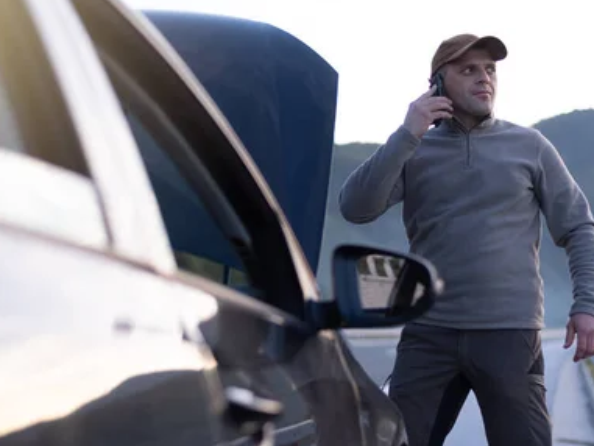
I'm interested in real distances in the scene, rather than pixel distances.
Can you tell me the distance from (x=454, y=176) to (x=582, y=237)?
552mm

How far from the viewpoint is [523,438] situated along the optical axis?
4.46 metres

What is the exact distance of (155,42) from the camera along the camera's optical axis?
2135 millimetres

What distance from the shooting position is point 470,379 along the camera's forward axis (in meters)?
4.65

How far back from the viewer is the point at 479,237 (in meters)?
4.67

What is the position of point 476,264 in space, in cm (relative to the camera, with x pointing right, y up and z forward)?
(67, -16, 465)

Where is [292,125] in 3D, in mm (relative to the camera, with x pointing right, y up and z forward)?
(-16, 332, 4228)

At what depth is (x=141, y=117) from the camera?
2305mm

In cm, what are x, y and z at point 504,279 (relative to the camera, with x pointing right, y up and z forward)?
(77, -21, 462)

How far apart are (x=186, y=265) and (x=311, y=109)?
2.36 m

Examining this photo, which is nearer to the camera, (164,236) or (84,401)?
(84,401)

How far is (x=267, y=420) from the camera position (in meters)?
1.89

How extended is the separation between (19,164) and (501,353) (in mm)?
3380

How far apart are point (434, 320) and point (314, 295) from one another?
1.98m

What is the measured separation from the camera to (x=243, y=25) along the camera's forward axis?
422cm

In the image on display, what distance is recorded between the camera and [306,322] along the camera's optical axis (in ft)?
8.38

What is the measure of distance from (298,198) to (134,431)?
288 cm

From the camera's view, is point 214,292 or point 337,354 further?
point 337,354

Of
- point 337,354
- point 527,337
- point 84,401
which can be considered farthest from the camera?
point 527,337

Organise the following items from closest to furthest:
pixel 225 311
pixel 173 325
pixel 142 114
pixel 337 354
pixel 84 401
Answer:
pixel 84 401
pixel 173 325
pixel 225 311
pixel 142 114
pixel 337 354

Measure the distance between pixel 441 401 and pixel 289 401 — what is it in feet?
8.78

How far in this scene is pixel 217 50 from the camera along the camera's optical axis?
162 inches

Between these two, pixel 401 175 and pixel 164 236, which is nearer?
pixel 164 236
